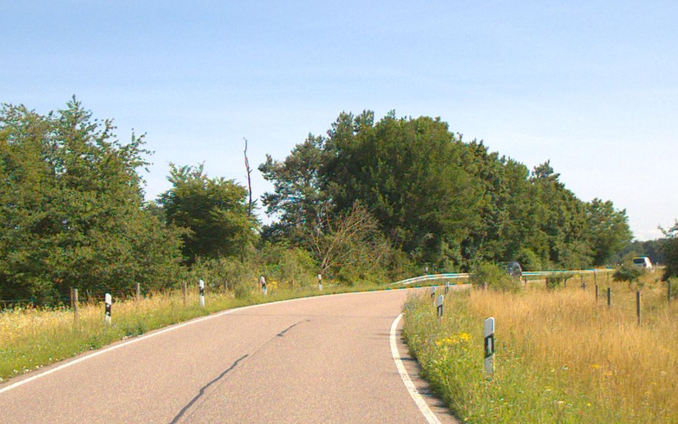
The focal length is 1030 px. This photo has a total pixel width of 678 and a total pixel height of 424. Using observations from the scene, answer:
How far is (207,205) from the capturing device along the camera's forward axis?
6003 centimetres

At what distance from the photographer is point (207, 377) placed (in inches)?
567

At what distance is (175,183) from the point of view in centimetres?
6198

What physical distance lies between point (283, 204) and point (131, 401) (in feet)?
219

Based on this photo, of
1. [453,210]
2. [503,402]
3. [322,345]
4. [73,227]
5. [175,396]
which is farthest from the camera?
[453,210]

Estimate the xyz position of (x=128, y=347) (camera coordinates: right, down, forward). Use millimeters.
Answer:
(-4193, 2561, 20272)

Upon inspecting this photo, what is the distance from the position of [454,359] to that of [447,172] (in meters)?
64.1

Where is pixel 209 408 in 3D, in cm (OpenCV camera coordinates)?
(-144, 207, 1130)

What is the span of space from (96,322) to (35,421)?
12.0 metres

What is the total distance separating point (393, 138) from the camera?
256 feet

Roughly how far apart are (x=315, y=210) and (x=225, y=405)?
214ft

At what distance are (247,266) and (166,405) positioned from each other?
45396 millimetres

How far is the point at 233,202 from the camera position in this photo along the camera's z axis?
59.3 meters

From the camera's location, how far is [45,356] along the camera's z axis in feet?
54.2

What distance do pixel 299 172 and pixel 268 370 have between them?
64.5 meters

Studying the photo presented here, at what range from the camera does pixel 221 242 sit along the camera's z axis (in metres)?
58.8

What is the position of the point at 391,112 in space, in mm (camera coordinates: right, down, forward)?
(3968, -7179, 79126)

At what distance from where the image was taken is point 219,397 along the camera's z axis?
40.4ft

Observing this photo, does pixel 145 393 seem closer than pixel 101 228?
Yes

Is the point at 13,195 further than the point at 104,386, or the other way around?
the point at 13,195

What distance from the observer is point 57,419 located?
35.0 ft

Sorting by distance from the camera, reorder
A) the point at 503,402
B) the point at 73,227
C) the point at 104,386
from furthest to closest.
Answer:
the point at 73,227 → the point at 104,386 → the point at 503,402
